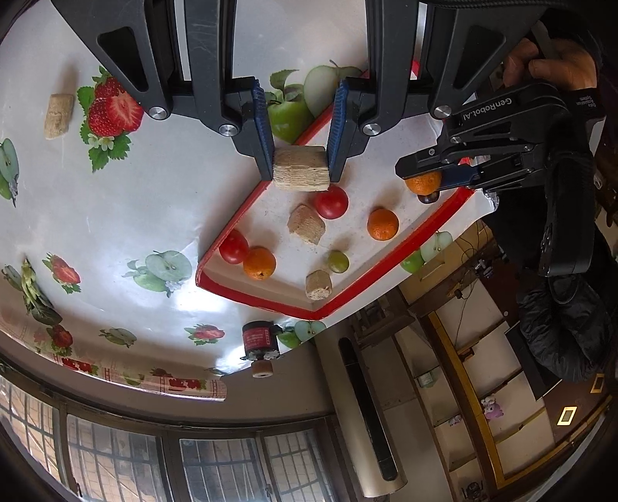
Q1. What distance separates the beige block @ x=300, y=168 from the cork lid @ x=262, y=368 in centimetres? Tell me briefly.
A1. approx 31.8 cm

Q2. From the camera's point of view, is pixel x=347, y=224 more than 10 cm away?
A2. yep

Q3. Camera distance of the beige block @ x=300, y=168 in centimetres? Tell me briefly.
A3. 10.7 cm, roughly.

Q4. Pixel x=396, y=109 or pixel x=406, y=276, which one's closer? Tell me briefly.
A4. That would be pixel x=396, y=109.

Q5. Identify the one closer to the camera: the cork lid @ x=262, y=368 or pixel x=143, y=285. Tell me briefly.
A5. Pretty sure it's pixel x=143, y=285.

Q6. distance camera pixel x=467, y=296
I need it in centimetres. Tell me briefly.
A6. Close to 160.9 cm.

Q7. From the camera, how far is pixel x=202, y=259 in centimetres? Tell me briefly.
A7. That's 22.6 cm.

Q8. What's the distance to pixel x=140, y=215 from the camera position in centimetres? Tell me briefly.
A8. Approximately 19.4 cm.

